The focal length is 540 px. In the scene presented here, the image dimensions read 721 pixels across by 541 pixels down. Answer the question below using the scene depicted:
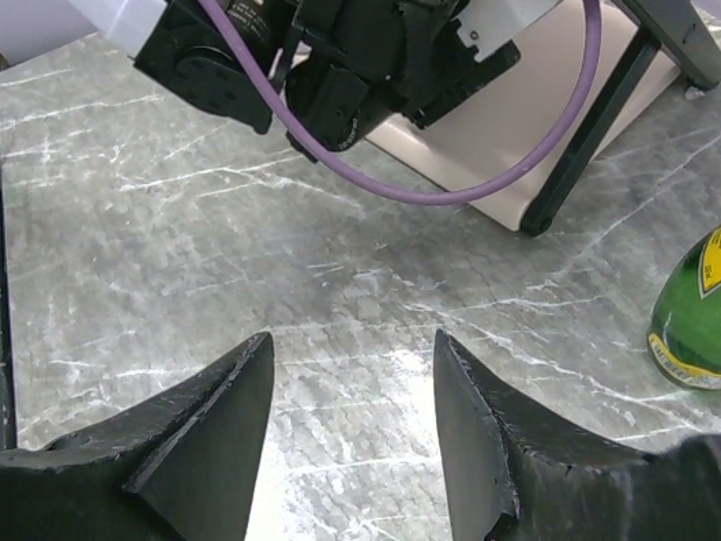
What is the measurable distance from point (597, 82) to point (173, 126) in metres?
0.412

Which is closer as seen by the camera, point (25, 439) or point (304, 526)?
point (304, 526)

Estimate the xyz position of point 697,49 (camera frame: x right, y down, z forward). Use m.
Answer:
(0.235, -0.154, 0.368)

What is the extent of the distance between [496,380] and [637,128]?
42.8 centimetres

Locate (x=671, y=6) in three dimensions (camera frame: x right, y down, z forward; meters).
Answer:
(0.172, -0.146, 0.293)

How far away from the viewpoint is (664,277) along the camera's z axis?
0.373 meters

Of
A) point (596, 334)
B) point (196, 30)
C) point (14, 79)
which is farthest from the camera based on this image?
point (14, 79)

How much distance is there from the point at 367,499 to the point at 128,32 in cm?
29.7

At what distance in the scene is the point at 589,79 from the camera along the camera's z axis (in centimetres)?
28.1

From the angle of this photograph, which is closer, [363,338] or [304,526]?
[304,526]

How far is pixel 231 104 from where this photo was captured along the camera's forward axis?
0.996 ft

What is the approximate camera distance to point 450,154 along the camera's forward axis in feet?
1.432

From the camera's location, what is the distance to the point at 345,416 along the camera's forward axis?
0.360m

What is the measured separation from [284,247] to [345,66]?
19.6 centimetres

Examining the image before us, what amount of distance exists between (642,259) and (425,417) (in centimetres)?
19.6

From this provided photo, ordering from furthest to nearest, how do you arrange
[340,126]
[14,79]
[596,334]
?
[14,79] > [596,334] > [340,126]

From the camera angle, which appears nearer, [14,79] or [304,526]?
[304,526]

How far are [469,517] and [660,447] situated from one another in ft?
0.931

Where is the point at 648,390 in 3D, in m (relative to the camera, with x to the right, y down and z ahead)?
(0.182, 0.076, 0.333)

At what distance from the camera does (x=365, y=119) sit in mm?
313

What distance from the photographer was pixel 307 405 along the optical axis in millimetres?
369

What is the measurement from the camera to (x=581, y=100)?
284 mm

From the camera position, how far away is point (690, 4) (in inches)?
12.32
